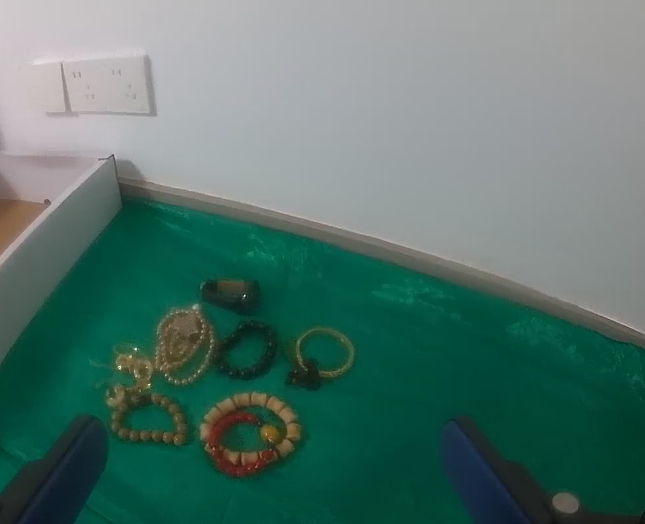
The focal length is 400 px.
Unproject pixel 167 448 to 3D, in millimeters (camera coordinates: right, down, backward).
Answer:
(-143, 174, -328)

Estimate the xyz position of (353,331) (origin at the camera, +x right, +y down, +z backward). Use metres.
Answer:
(0.038, 0.082, -0.473)

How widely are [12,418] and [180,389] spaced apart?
19.6cm

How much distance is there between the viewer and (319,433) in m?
0.368

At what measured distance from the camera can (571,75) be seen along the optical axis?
346 millimetres

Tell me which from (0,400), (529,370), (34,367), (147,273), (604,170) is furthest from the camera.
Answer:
(147,273)

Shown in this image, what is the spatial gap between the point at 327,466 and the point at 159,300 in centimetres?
28.2

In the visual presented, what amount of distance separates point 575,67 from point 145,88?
531mm

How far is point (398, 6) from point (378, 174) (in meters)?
0.208

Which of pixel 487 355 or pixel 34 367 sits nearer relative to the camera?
pixel 34 367

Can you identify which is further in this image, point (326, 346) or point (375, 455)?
point (326, 346)

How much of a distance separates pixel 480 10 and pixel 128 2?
42.6 centimetres

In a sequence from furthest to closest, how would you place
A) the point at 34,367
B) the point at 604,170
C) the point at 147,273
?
the point at 147,273, the point at 604,170, the point at 34,367

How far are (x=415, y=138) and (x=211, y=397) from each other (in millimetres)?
364

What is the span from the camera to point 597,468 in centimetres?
35.6

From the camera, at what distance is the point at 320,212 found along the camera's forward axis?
0.542 meters

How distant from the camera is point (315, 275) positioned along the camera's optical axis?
20.66 inches

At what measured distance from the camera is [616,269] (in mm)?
456

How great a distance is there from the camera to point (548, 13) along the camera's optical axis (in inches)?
12.37

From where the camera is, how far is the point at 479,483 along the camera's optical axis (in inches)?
3.28

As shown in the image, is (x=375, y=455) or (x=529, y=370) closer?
(x=375, y=455)

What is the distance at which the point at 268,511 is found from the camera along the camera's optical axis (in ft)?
0.983

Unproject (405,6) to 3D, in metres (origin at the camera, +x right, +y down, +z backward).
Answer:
(0.095, -0.270, -0.357)
